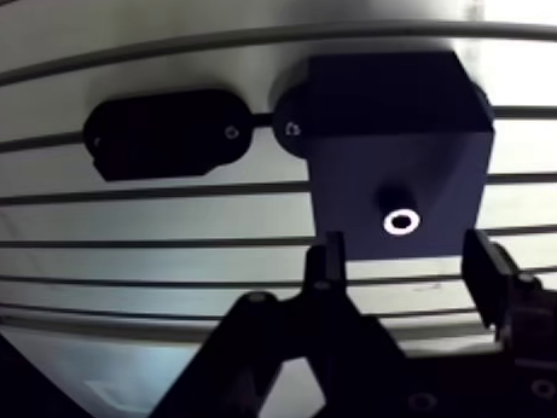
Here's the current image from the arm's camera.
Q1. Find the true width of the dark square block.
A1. 2.9 inches

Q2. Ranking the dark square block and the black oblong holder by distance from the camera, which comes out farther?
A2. the black oblong holder

